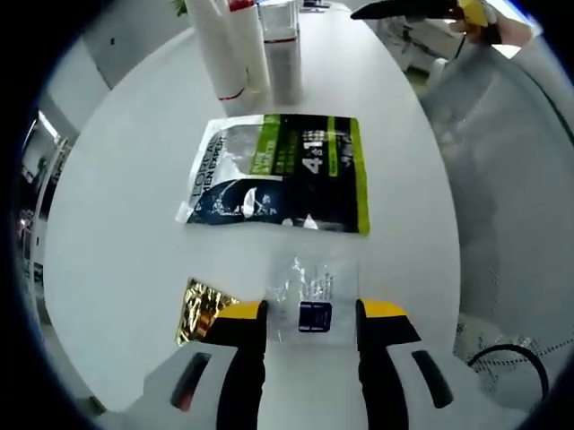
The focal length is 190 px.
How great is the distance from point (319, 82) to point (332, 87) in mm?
19

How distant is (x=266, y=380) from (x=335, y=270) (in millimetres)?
103

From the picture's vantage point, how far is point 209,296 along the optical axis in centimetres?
12.3

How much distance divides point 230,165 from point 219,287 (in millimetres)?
102

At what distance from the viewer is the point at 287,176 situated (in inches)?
5.83

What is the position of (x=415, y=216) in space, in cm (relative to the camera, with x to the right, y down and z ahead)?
(9.3, -0.4, 14.3)

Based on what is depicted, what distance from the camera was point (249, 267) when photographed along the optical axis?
130 mm

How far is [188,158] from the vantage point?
0.16m

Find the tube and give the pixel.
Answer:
[220,45]

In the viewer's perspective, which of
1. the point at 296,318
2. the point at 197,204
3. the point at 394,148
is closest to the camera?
the point at 296,318

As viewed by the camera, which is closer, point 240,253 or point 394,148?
point 240,253

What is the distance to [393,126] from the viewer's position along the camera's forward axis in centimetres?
17.3

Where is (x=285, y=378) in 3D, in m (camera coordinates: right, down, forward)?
(-0.015, 0.117, 0.104)

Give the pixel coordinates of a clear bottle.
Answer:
(282, 49)

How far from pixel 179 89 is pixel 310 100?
0.24 metres

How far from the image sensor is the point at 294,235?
13.8 centimetres

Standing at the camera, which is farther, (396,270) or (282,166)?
(282,166)

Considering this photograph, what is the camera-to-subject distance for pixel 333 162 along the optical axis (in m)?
0.15

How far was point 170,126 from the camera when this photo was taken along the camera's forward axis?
0.587 feet

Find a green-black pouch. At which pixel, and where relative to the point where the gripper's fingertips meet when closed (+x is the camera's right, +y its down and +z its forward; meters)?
[278,175], offset (-0.020, -0.087, 0.024)

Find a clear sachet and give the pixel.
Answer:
(309, 291)

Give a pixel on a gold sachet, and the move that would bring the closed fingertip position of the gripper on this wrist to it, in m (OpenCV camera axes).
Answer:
[202, 309], offset (-0.078, 0.018, -0.005)
